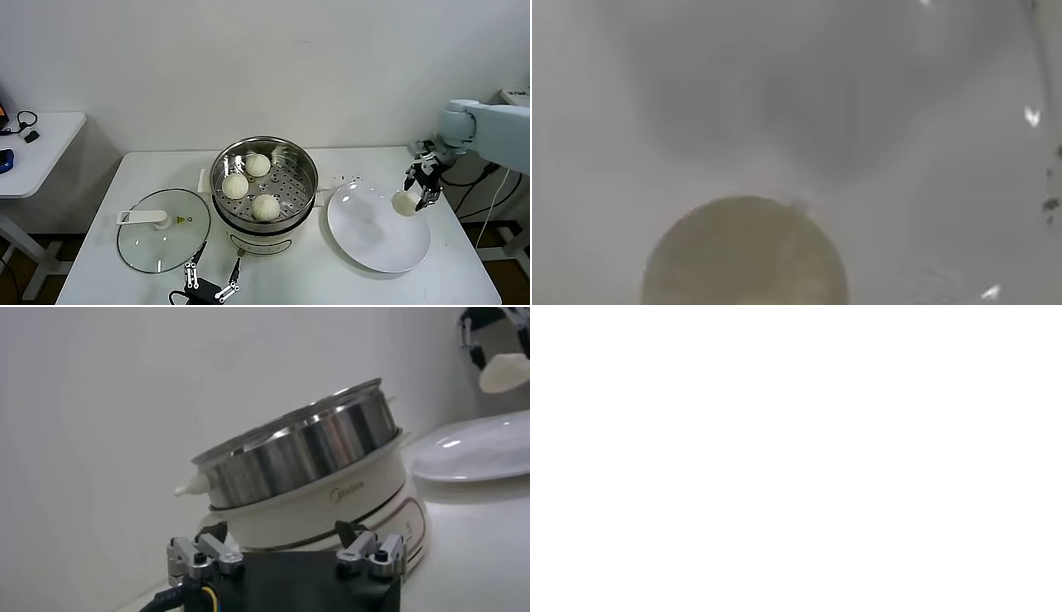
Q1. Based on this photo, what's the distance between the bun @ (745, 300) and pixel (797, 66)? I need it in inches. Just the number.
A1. 6.5

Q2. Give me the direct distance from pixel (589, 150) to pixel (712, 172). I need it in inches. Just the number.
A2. 2.7

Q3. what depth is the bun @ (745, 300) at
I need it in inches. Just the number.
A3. 8.9

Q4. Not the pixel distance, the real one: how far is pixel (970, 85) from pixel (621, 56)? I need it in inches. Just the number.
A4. 7.4

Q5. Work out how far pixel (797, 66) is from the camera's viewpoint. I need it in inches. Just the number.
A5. 14.0

